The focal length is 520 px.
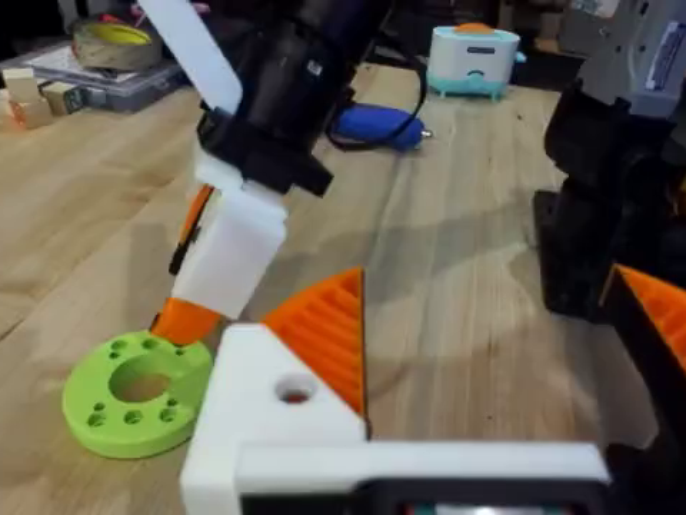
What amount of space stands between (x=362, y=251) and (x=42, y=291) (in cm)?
25.9

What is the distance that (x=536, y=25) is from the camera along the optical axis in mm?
1801

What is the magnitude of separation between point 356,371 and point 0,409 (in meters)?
0.29

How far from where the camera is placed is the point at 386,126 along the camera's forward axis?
0.63 metres

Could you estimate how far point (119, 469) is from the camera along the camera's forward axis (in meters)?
0.29

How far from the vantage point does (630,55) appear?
35.8 centimetres

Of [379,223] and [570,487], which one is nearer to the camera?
[570,487]

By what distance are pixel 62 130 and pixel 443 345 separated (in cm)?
52.1

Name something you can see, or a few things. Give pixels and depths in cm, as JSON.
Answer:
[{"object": "blue screwdriver", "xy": [376, 129], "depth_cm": 63.8}, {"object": "bright green disc", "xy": [140, 394], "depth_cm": 33.4}]

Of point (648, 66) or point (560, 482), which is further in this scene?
point (648, 66)

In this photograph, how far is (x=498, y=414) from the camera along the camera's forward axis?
1.113 ft

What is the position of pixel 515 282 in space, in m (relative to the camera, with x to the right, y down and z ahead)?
(0.153, 0.022, 0.454)

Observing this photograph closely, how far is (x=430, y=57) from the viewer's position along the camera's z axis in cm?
81.4

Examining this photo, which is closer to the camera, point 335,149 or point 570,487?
point 570,487

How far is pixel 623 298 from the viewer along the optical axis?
0.15 meters

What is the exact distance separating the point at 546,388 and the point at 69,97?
635 millimetres

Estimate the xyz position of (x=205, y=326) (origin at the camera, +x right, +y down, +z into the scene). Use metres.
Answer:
(-0.080, 0.041, 0.308)

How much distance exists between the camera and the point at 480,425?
1.087 feet
